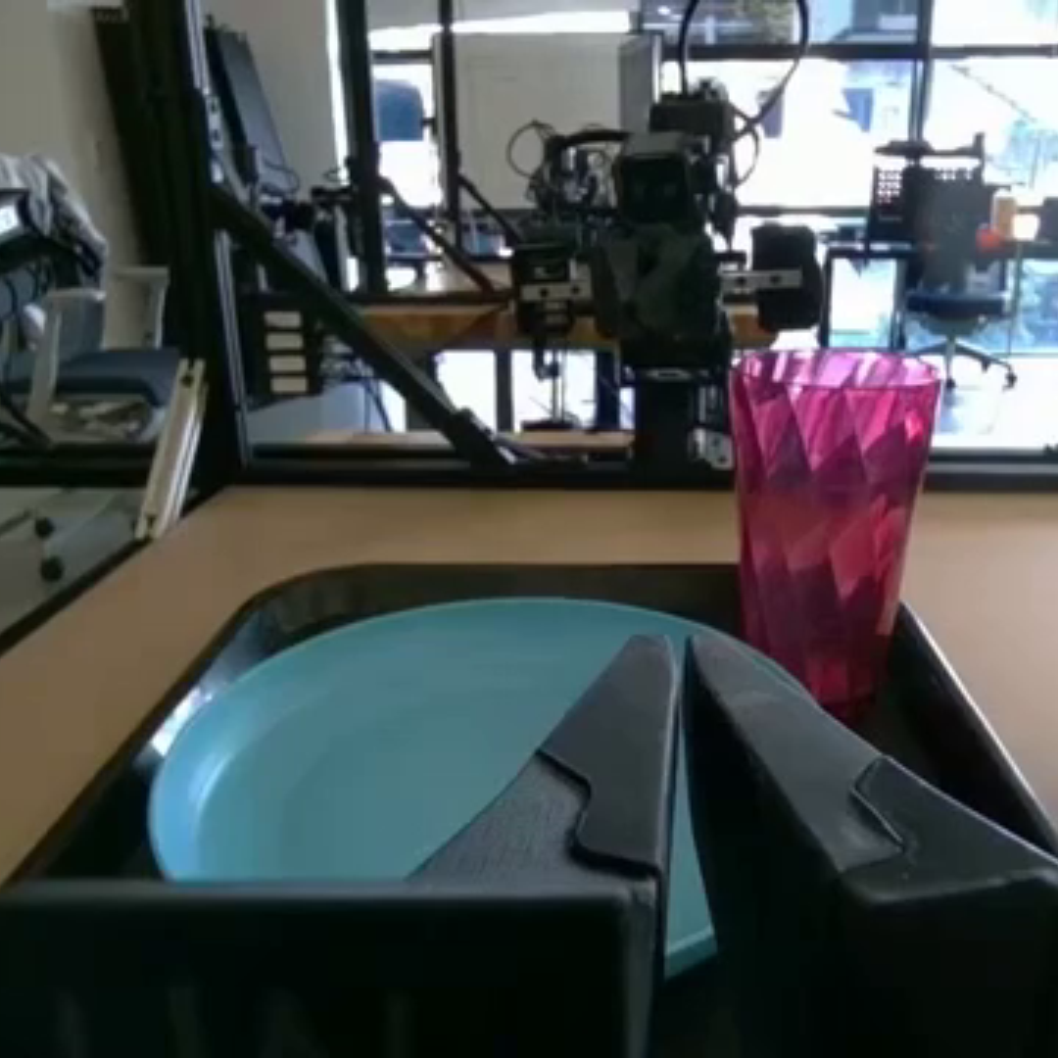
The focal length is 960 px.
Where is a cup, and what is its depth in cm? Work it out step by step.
Pixel: (830, 407)
Edge pixels: (742, 512), (907, 545)
Span in pixels = sqrt((907 - 742)**2 + (545 - 512)**2) = 168 px
Physical span ~ 7.1 cm
Depth = focal length * physical span / span in pixels = 960 * 7.1 / 168 = 40.6 cm
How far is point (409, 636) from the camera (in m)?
0.47
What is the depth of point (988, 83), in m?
4.29
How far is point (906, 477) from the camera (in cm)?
39.3
